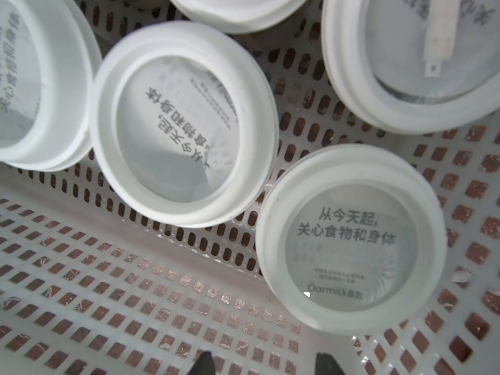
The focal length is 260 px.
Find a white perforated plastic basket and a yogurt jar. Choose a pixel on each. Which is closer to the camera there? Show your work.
White perforated plastic basket: at (67, 301), depth ≈ 14.7 cm
Yogurt jar: at (352, 247), depth ≈ 10.6 cm
Comparison: 10.6 < 14.7
Answer: yogurt jar
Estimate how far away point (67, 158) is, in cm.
11.3
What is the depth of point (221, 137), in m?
0.099
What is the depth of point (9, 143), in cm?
10.5
